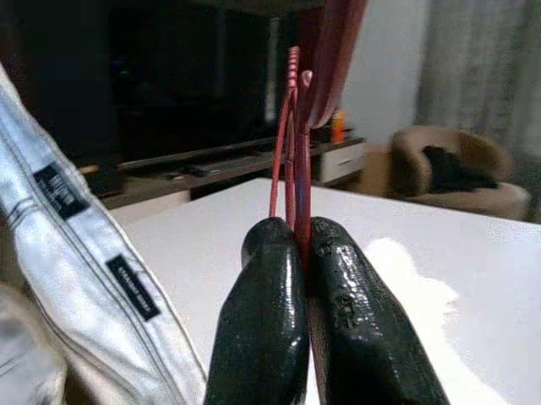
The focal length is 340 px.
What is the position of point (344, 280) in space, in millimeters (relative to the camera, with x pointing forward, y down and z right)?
(68, 17, 15)

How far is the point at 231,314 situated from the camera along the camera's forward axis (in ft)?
0.210

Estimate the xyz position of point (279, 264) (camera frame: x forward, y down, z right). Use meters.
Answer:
(0.069, 0.014, 0.002)

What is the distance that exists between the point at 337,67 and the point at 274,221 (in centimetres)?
3.9

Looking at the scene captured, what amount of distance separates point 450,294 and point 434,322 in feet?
0.242

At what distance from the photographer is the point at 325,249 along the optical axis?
7.6cm

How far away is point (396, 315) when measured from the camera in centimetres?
6.2

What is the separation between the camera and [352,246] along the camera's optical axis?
0.077m

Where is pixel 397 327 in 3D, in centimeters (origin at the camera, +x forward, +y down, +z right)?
(6.0, 2.3, 2.3)

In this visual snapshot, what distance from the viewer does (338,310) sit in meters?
0.063

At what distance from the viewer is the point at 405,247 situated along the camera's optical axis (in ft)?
1.862

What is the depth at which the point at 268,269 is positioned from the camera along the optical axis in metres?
0.068

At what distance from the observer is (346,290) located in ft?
0.215

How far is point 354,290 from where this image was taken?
65 millimetres
